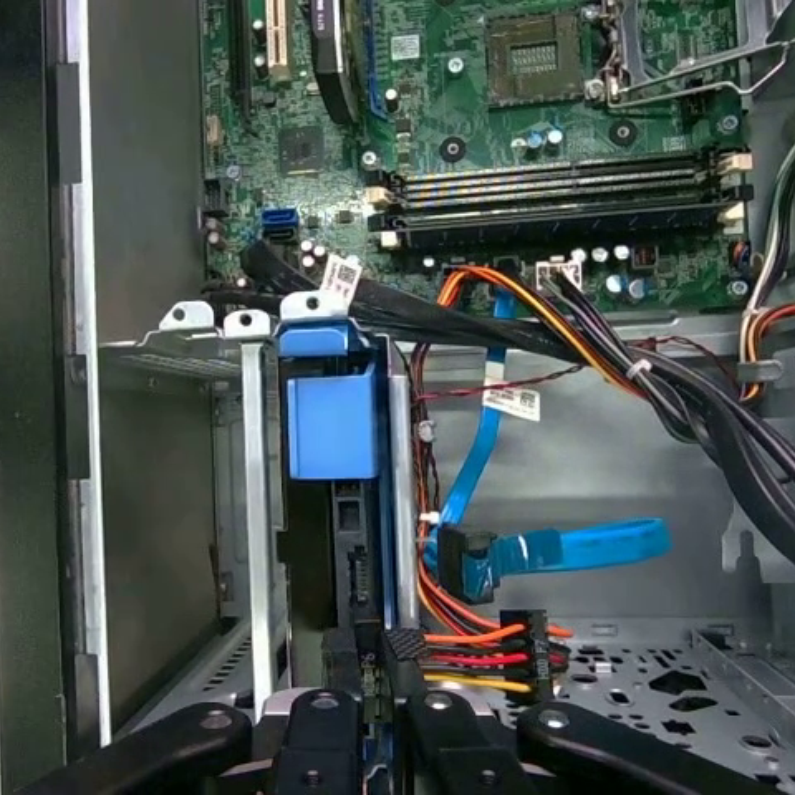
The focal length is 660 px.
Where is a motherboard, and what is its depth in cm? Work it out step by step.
Location: (418, 139)
Edges: (206, 155), (747, 155)
Size in pixels = 747 - 206 = 541 px
Actual size ~ 23.8 cm
Distance = focal length * actual size / size in pixels = 660 * 23.8 / 541 = 29.0 cm
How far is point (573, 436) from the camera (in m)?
0.310
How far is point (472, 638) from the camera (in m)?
0.172
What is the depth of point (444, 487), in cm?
31.6
